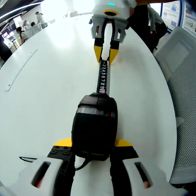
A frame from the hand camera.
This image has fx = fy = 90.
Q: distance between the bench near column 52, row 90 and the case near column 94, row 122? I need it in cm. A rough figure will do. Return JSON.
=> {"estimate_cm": 17}
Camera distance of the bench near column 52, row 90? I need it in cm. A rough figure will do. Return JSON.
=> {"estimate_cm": 19}
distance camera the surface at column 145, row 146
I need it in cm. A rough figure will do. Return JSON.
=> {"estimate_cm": 13}
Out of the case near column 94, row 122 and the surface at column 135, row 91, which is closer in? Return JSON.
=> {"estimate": "case near column 94, row 122"}
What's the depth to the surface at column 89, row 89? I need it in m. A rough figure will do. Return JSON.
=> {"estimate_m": 0.19}
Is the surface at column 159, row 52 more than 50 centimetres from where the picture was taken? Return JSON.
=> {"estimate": false}
